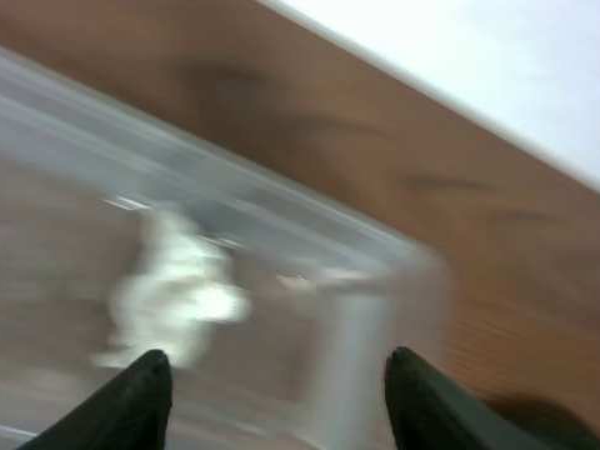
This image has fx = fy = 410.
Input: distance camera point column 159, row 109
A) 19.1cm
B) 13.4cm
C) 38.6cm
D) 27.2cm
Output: D
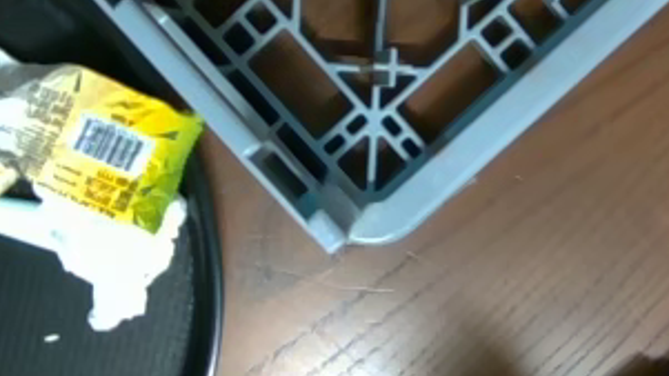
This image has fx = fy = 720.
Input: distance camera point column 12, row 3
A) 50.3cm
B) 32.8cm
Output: B
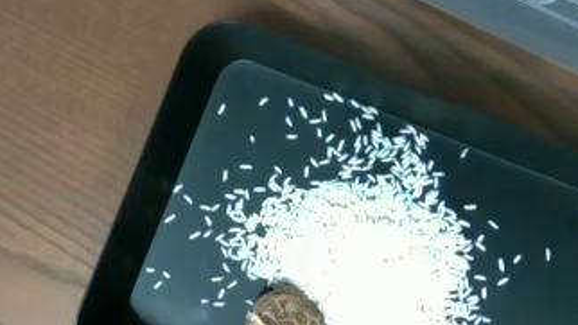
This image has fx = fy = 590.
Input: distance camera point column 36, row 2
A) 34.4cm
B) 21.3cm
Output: A
